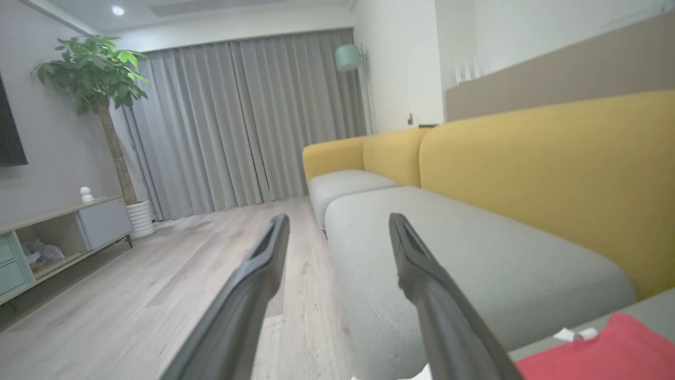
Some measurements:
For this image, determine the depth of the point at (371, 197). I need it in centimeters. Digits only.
130.5
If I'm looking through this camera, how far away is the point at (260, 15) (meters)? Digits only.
3.027
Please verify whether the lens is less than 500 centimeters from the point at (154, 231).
Yep.
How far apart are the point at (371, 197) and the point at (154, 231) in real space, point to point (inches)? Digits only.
104.1
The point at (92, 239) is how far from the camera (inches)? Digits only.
72.8
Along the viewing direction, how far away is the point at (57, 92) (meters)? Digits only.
2.123
